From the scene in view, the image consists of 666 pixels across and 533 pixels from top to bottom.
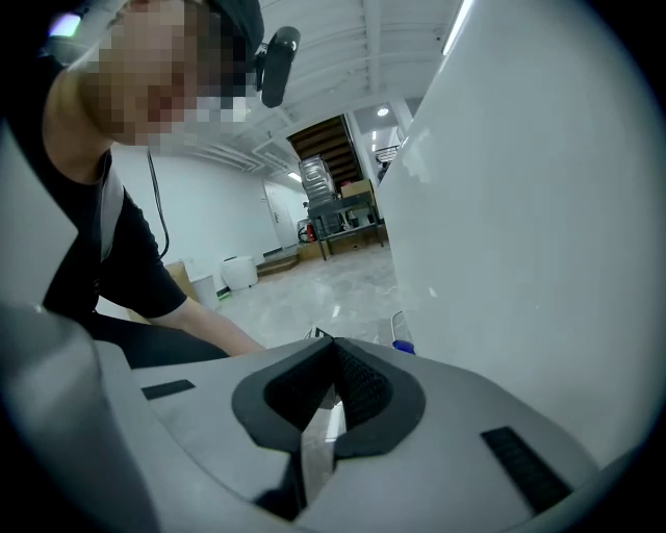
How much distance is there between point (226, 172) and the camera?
2.82m

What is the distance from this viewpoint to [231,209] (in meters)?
2.94

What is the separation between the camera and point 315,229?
2.57m

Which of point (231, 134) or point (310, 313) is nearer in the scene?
point (310, 313)

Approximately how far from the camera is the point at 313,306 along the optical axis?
1.08 m

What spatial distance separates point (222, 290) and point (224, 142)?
2936mm

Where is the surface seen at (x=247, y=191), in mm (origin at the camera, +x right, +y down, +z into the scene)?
(-2198, -1748, 3445)

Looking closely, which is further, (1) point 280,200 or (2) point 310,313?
(1) point 280,200

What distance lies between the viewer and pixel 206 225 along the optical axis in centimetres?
232.9

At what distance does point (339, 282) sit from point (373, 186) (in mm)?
2252

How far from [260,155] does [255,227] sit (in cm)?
171.3

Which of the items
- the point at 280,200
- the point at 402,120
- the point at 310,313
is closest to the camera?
the point at 310,313

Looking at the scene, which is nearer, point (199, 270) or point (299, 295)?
point (299, 295)

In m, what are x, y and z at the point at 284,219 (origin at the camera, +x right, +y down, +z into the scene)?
(-1.645, -1.363, 4.890)

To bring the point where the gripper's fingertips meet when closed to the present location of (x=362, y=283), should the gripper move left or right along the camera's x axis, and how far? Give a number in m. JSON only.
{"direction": "right", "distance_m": 0.221}

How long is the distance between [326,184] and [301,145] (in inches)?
53.49

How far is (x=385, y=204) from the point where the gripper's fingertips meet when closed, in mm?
495

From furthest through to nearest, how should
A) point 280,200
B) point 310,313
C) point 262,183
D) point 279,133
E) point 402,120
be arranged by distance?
point 280,200 > point 262,183 > point 279,133 > point 402,120 > point 310,313

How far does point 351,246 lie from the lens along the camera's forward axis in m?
2.93

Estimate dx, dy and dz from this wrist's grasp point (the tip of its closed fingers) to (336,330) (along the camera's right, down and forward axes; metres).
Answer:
(0.014, 0.285, 0.623)

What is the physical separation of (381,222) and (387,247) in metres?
0.88

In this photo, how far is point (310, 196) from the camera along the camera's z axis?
3084mm

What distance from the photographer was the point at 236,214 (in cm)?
304.9

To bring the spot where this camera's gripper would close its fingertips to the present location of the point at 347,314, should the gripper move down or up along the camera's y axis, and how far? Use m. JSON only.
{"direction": "down", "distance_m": 0.245}

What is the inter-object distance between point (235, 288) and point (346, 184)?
2.73 meters

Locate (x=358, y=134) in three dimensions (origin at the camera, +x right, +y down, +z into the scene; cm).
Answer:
(45.9, -250.4, 261.8)

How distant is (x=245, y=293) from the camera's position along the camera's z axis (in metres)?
2.04
